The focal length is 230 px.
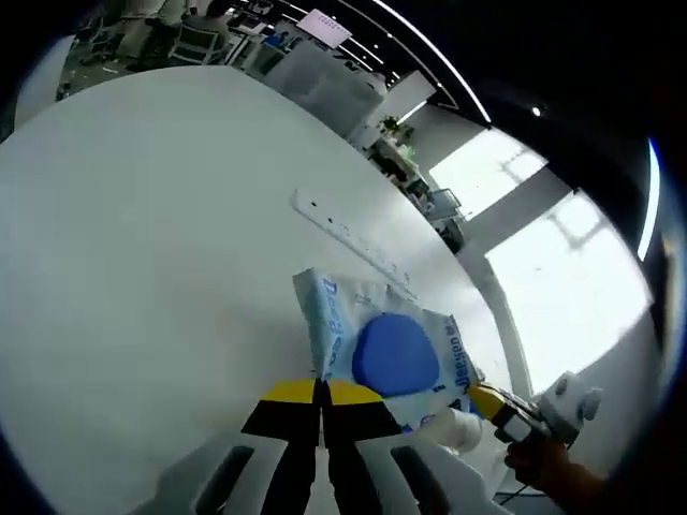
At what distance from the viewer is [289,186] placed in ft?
0.95

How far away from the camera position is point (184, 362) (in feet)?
0.39

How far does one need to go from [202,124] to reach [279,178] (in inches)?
6.02

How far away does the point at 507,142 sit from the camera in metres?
2.27

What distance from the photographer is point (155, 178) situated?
0.523 feet

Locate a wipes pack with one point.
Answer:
(381,342)

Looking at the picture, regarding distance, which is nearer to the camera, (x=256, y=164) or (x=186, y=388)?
(x=186, y=388)

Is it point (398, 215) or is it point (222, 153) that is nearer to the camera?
point (222, 153)

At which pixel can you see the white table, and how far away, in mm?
[139,247], 129 mm

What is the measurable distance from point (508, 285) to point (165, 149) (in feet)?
8.44

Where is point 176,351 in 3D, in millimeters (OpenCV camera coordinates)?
(-104, 53, 119)

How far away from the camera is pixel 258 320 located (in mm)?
173

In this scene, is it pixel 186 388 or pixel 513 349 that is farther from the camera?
pixel 513 349

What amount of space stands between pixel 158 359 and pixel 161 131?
0.883 feet

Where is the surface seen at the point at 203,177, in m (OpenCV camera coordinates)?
(-0.140, -0.102, 0.202)

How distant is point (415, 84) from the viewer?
3538mm

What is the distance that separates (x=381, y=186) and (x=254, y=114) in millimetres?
354

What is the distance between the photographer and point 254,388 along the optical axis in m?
0.14

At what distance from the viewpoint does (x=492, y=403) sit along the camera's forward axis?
0.16 meters
